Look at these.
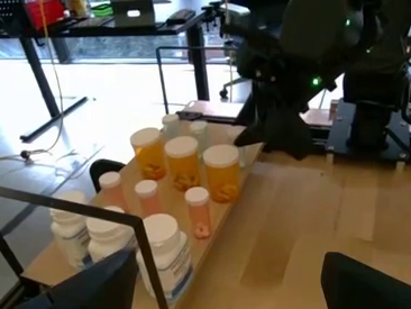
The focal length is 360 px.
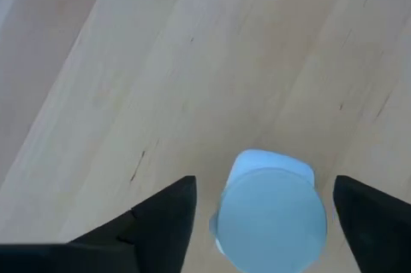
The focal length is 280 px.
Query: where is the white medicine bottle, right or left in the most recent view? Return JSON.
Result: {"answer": "right"}
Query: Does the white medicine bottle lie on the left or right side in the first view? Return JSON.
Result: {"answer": "left"}
